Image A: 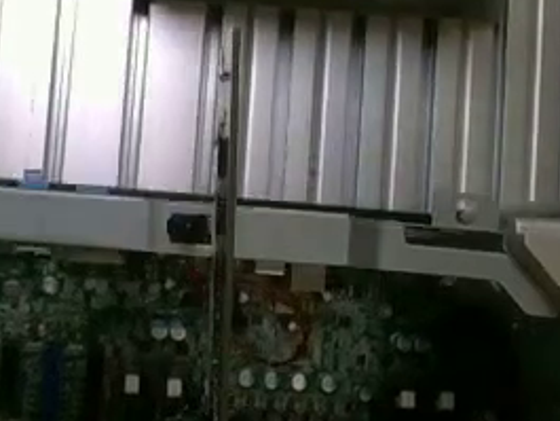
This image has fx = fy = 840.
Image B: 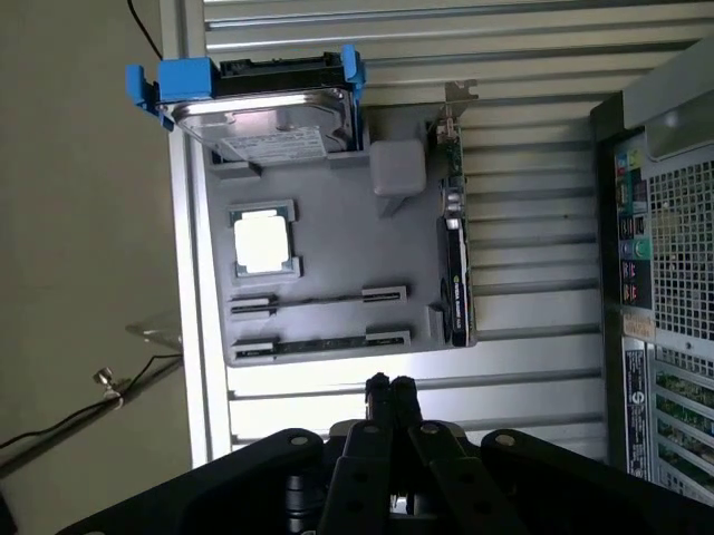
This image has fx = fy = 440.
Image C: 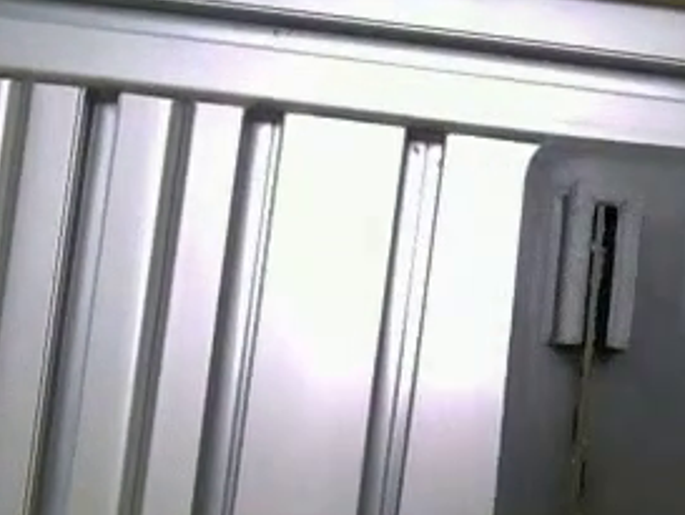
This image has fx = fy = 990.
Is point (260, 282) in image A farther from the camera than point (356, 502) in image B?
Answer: yep
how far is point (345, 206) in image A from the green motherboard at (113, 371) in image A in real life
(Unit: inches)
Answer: around 5.8 in
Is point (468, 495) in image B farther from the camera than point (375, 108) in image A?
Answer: nope
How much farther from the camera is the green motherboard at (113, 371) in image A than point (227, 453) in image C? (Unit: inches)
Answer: 6.5 in
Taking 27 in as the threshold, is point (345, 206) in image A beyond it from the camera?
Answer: nope
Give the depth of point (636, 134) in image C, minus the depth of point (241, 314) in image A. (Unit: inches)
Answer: -7.4 in
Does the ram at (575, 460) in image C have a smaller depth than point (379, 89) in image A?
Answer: yep
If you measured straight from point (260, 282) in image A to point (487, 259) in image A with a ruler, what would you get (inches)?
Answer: around 5.7 in
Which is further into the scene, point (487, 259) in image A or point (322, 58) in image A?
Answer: point (322, 58) in image A
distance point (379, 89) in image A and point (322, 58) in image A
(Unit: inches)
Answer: around 1.4 in
